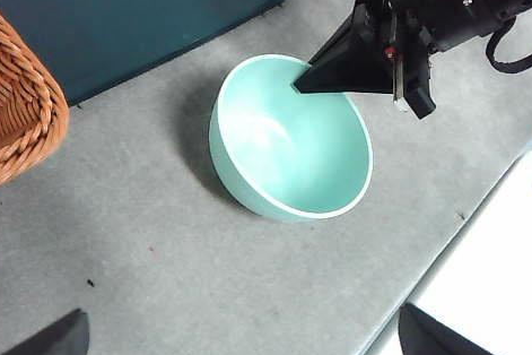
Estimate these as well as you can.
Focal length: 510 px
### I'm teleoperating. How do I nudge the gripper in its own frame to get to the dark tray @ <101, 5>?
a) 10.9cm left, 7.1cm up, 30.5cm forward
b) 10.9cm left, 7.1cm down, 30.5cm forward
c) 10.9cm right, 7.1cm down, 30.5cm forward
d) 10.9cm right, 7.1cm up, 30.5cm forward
a)

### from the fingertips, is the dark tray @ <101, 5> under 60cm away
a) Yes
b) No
a)

